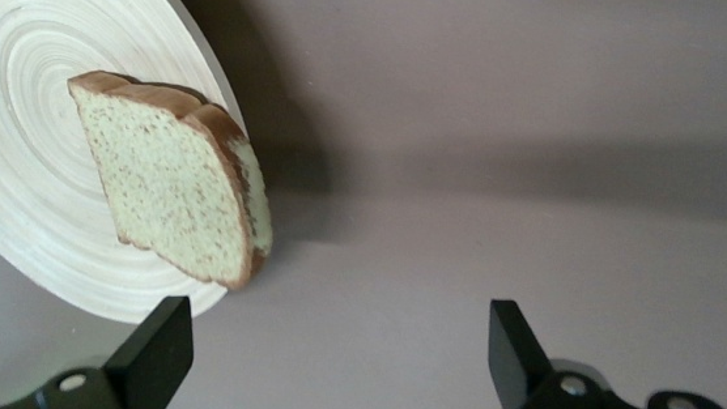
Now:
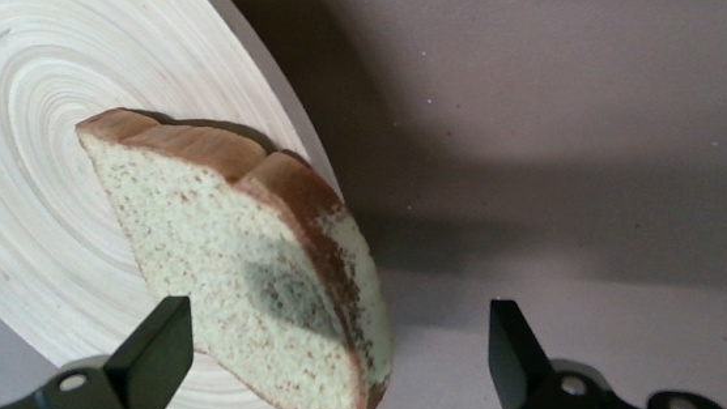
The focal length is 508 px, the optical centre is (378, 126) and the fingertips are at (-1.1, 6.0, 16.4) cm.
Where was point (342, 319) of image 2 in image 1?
[238, 201]
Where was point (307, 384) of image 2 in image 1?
[217, 254]
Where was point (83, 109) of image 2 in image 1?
[70, 69]
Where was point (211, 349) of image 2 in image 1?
[152, 243]
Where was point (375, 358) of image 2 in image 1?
[258, 230]
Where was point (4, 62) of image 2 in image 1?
[11, 29]
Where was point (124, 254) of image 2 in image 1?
[88, 182]
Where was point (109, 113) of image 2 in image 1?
[92, 73]
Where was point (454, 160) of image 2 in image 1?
[324, 121]
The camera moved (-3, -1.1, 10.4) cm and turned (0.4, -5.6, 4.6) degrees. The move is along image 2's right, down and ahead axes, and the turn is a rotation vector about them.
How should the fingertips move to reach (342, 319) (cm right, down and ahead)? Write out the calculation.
In image 1: (238, 201)
Lens distortion: small
Corrected for the turn = (238, 201) rotated by (-0.4, 5.6, -4.6) degrees = (296, 212)
Shift in y = 212 - 319 = -107 px
Pixels from centre = 212 - 126 = 86 px
Depth = (focal length * move down - pixels from centre * move ahead) / shift = (508 * (-1.1) - 86 * 10.4) / (-107) = (-558.8 - 894.4) / (-107) = -1453.2 / (-107) = 13.6 cm
Right of the camera = (x - centre x) * depth / focal length = (342 - 378) * 13.6 / 508 = -1.0 cm
Down from the camera = (y - centre y) * depth / focal length = (319 - 126) * 13.6 / 508 = 5.2 cm
Offset = (right, down, depth) - fingertips = (-1.0, 5.2, 13.6) - (-1.1, 6.0, 16.4) = (0.1, -0.8, -2.8) cm
If I closed now, would that point be between the fingertips? maybe
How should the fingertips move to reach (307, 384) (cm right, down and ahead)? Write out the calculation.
In image 1: (217, 254)
Lens distortion: small
Corrected for the turn = (217, 254) rotated by (-0.4, 5.6, -4.6) degrees = (280, 265)
Shift in y = 265 - 384 = -119 px
Pixels from centre = 265 - 126 = 139 px
Depth = (focal length * move down - pixels from centre * move ahead) / shift = (508 * (-1.1) - 139 * 10.4) / (-119) = (-558.8 - 1445.6) / (-119) = -2004.4 / (-119) = 16.8 cm
Right of the camera = (x - centre x) * depth / focal length = (307 - 378) * 16.8 / 508 = -2.3 cm
Down from the camera = (y - centre y) * depth / focal length = (384 - 126) * 16.8 / 508 = 8.5 cm
Offset = (right, down, depth) - fingertips = (-2.3, 8.5, 16.8) - (-1.1, 6.0, 16.4) = (-1.2, 2.5, 0.4) cm
If I closed now, would that point be between the fingertips? no
